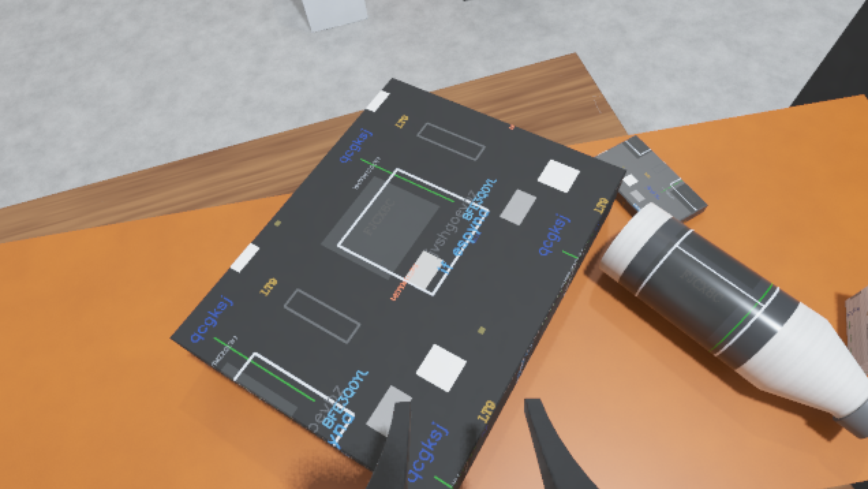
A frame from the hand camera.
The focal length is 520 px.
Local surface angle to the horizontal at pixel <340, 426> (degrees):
0
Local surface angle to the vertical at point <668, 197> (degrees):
90
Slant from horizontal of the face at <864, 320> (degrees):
90
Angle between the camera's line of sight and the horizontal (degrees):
59
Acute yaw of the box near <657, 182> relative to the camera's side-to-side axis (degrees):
60
